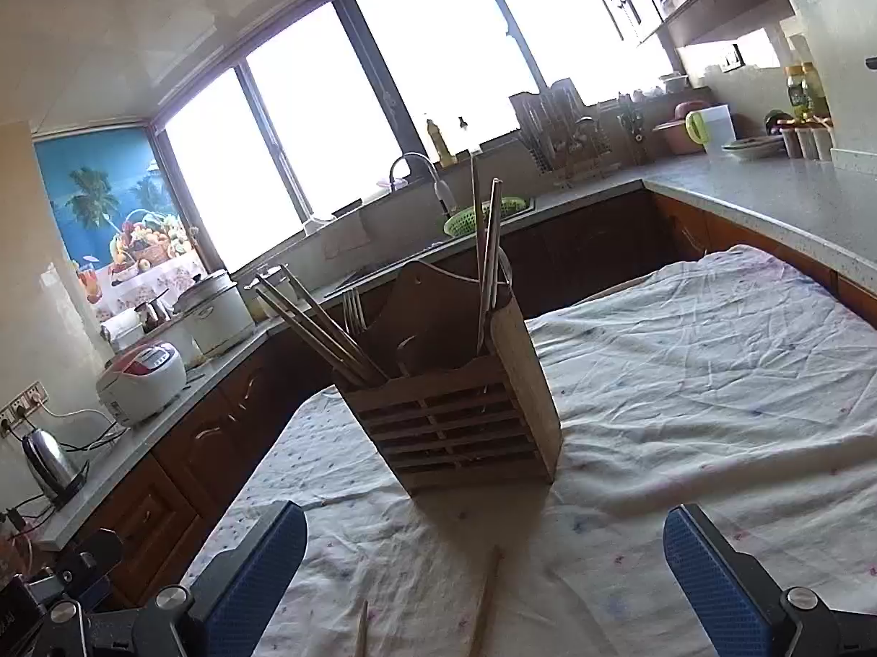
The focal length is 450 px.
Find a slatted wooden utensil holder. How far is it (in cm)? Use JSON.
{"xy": [481, 421], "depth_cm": 32.6}
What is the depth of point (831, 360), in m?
0.30
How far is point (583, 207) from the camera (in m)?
1.23
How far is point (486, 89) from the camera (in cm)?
170.1
